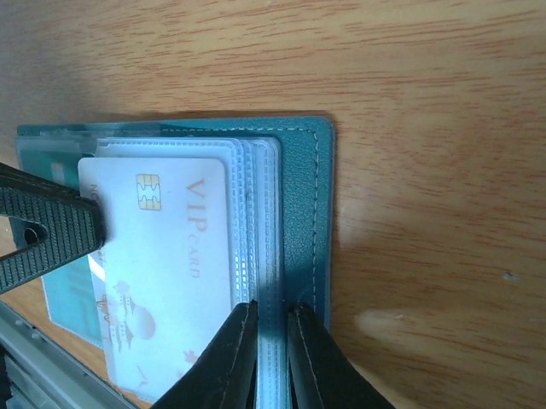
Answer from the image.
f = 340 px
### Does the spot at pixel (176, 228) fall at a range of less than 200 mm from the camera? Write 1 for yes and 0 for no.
1

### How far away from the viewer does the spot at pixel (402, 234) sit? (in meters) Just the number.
0.077

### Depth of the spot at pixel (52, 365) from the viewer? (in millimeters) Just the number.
238

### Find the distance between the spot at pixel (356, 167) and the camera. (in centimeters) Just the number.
8.0

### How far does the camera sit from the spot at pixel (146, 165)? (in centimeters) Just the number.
10.1

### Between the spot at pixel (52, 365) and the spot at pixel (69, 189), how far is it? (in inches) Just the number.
7.5

